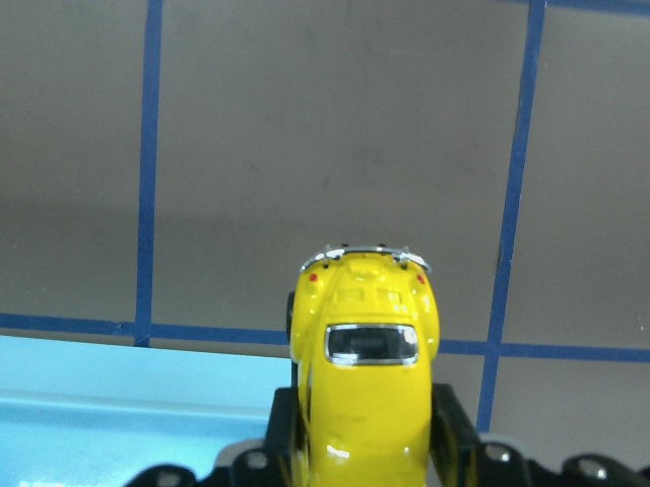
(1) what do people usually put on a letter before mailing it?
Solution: a postage stamp
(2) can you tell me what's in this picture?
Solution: a gripper is holding a yellow toy beetle-style car over a grey surface marked with a grid of lines, with a light blue object at the lower left.
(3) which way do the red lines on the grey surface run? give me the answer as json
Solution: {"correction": "the lines are blue, not red", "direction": "some run up and down and some run side to side, crossing each other"}
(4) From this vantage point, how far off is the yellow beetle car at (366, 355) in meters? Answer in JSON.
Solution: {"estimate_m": 0.139}
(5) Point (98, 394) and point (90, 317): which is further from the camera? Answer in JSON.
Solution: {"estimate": "point (90, 317)"}
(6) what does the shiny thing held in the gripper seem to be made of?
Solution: it looks like glossy painted metal or plastic.
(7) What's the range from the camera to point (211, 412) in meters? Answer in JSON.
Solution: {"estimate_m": 0.228}
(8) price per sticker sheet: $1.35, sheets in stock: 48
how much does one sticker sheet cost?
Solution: $1.35
